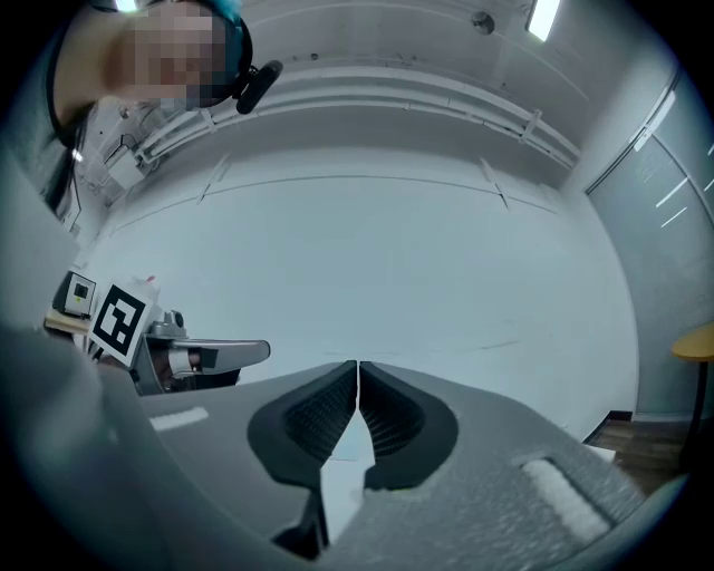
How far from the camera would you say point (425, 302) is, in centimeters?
Roughly 73.0 cm
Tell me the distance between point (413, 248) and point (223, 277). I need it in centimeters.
Roughly 102.9 cm
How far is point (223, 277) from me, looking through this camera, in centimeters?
Roughly 78.2 cm
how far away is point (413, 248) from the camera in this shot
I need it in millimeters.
Roughly 827 mm
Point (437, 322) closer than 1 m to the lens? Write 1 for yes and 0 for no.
1
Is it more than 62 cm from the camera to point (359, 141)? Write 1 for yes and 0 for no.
1
